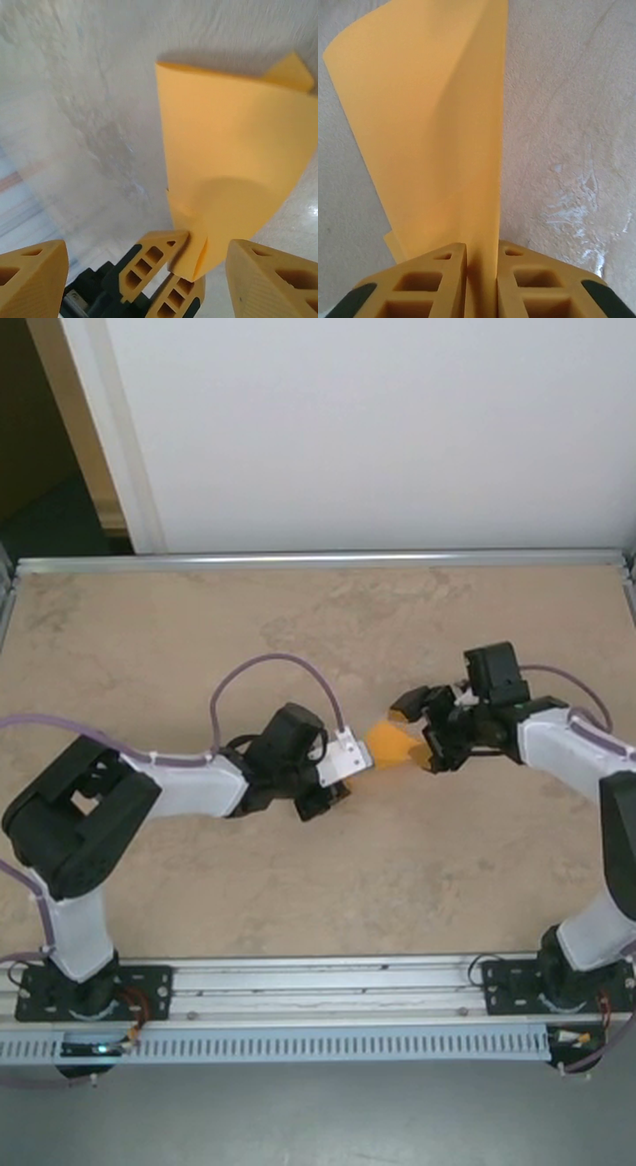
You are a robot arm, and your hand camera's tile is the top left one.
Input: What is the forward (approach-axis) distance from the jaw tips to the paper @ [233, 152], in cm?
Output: Roughly 5.4 centimetres.
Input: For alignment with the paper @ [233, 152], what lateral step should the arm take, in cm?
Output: 4.4 centimetres right.
